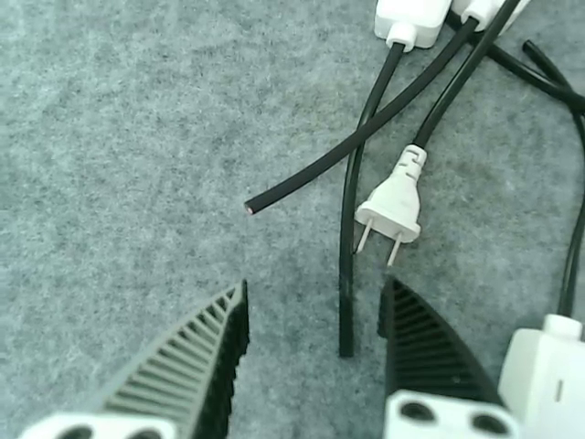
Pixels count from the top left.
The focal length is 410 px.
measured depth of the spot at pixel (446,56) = 14.5cm
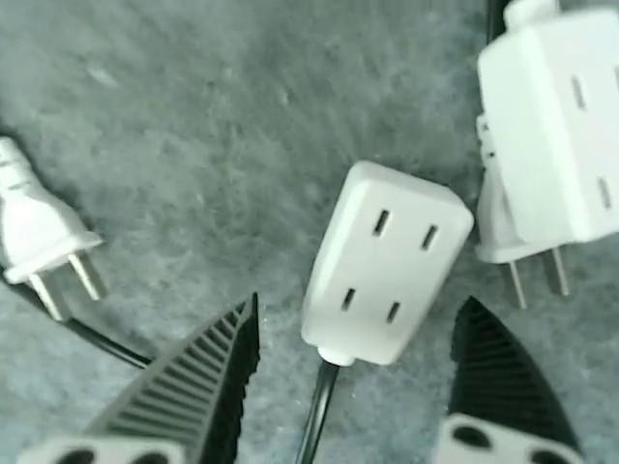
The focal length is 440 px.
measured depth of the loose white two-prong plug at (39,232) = 10.8cm
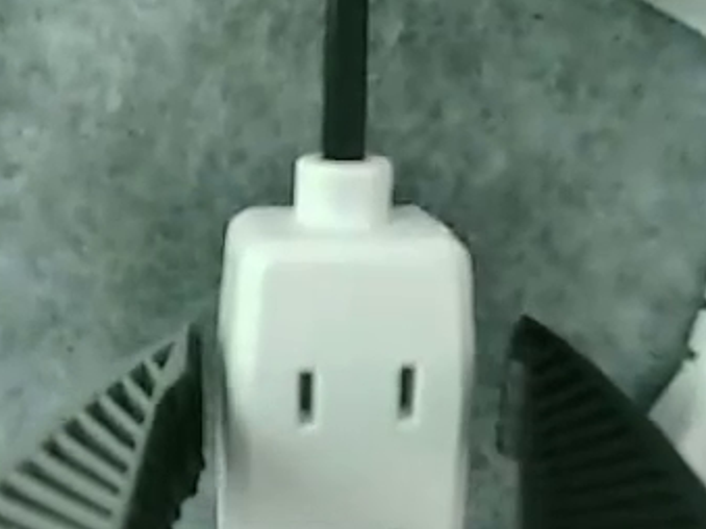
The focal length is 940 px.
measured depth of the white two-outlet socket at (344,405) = 11.2cm
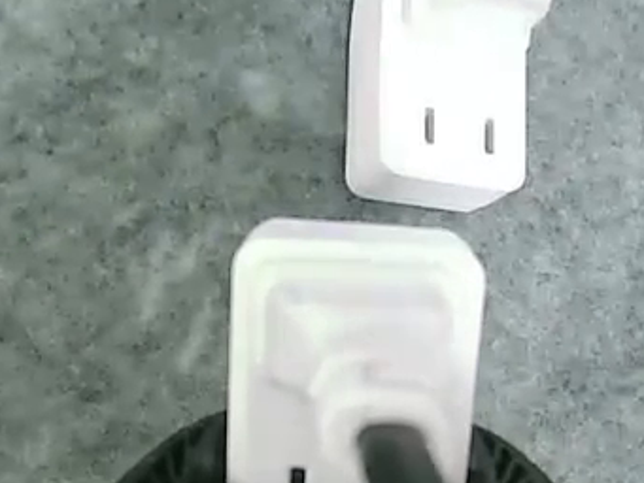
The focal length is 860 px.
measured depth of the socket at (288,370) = 10.3cm
